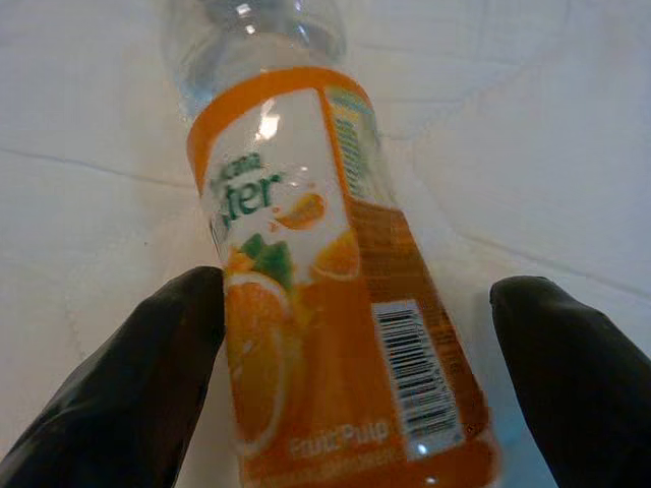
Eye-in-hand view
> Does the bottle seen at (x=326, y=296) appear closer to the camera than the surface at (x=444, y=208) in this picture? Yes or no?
Yes
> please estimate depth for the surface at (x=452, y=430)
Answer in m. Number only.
0.070
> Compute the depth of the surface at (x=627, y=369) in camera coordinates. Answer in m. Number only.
0.061
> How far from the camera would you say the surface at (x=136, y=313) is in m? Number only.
0.076
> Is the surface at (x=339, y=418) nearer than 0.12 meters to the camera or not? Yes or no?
Yes
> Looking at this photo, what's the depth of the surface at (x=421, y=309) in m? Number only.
0.080
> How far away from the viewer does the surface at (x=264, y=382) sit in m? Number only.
0.072
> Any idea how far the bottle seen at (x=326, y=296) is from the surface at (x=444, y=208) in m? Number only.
0.061
